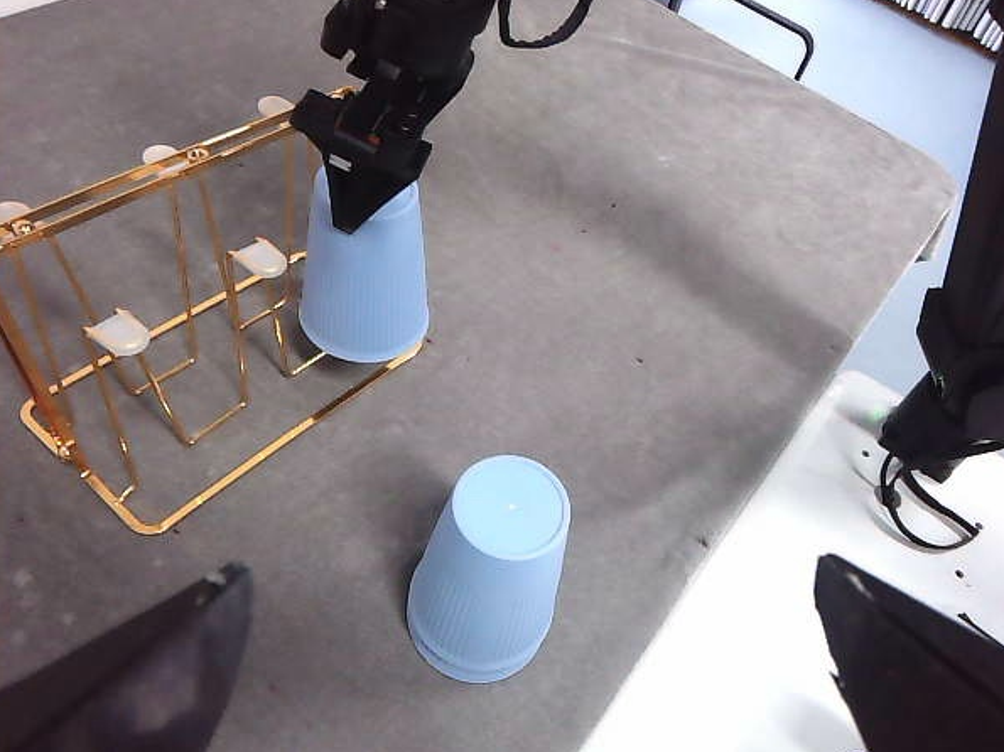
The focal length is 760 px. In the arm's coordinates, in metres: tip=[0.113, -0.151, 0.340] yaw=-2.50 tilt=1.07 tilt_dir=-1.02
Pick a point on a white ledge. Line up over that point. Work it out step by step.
White ledge: at (777, 567)
Spot straight below the gripper: below the image
Gap right in the image ≈ 0.212 m
Gap up in the image ≈ 0.190 m
Image right, in the arm's axes = (cos(yaw), sin(yaw)) = (cos(-2.50), sin(-2.50)) = (-0.801, -0.598)
Image up, in the arm's axes = (-sin(yaw), cos(yaw)) = (0.598, -0.801)
Move = gap right * image right + gap up * image up = 0.212 * (-0.801, -0.598) + 0.190 * (0.598, -0.801) = (-0.056, -0.279) m
Target = tip + move = (0.113, -0.151) + (-0.056, -0.279) = (0.057, -0.430) m
Distance to move = sqrt((-0.056)^2 + (-0.279)^2) = 0.285 m
Already lined up (within 0.02 m)? 0.285 >= 0.02, so no
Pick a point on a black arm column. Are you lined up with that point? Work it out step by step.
Black arm column: at (996, 245)
Spot straight below the gripper: below the image
Gap right in the image ≈ 0.286 m
Gap up in the image ≈ 0.293 m
Image right, in the arm's axes = (cos(yaw), sin(yaw)) = (cos(-2.50), sin(-2.50)) = (-0.801, -0.598)
Image up, in the arm's axes = (-sin(yaw), cos(yaw)) = (0.598, -0.801)
Move = gap right * image right + gap up * image up = 0.286 * (-0.801, -0.598) + 0.293 * (0.598, -0.801) = (-0.054, -0.406) m
Target = tip + move = (0.113, -0.151) + (-0.054, -0.406) = (0.059, -0.557) m
Distance to move = sqrt((-0.054)^2 + (-0.406)^2) = 0.410 m
Lined up (within 0.02 m)? 0.410 >= 0.02, so no
